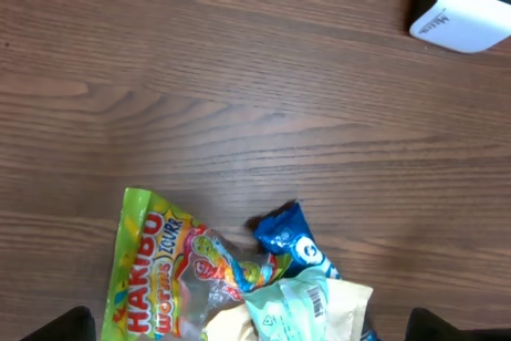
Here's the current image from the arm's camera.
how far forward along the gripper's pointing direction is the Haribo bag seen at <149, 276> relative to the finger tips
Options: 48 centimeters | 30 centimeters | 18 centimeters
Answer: 18 centimeters
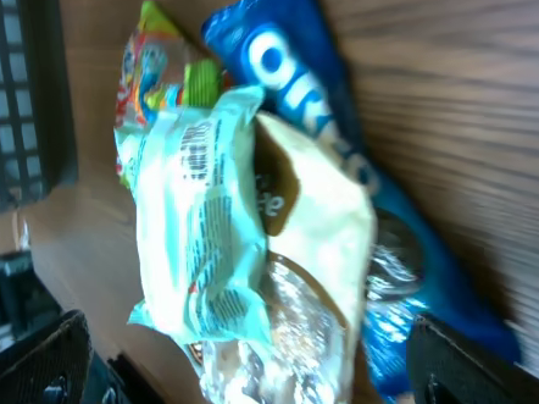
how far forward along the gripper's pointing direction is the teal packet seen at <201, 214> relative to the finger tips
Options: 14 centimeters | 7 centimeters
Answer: 7 centimeters
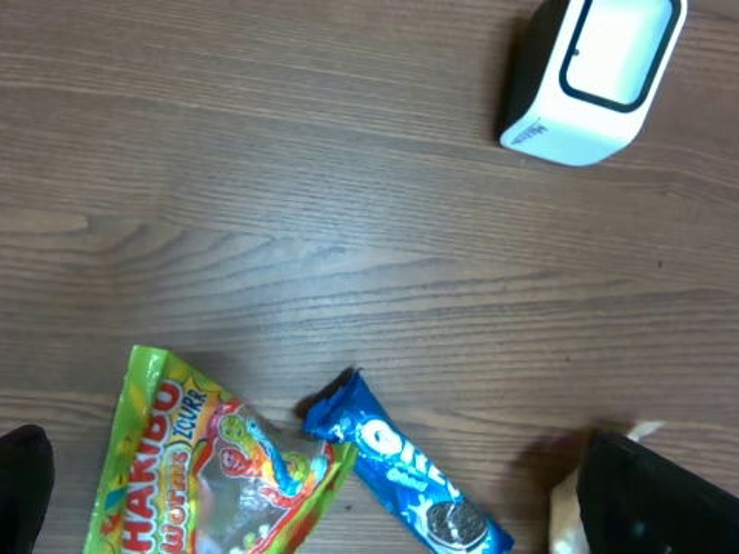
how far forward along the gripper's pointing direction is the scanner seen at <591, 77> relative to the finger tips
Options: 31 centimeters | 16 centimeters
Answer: 31 centimeters
